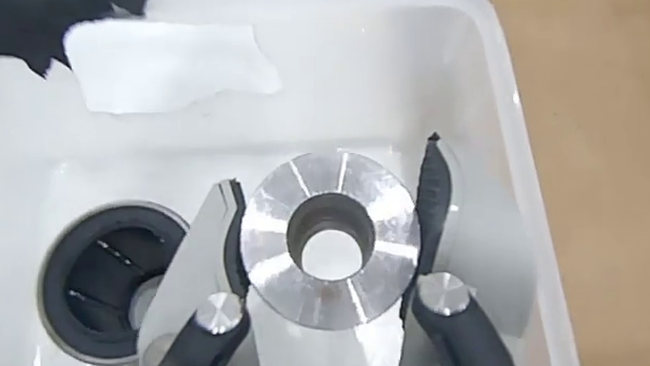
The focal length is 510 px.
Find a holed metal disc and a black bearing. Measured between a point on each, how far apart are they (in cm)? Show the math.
Holed metal disc: pixel (379, 207), depth ≈ 11.1 cm
Black bearing: pixel (99, 280), depth ≈ 18.0 cm
Difference across the image ≈ 10.1 cm
Depth difference = 18.0 - 11.1 = 6.9 cm
Distance = sqrt(difference across the image^2 + depth difference^2) = sqrt(10.1^2 + 6.9^2) = 12.2 cm
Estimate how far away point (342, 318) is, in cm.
10.3
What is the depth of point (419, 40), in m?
0.19
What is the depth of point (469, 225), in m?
0.10
